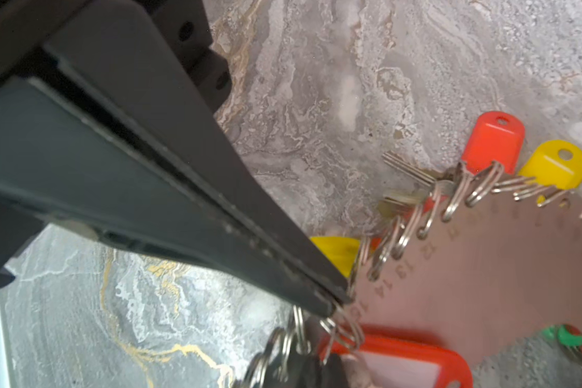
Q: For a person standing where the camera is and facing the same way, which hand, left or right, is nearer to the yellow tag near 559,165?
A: right
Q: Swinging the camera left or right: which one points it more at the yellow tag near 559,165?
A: right
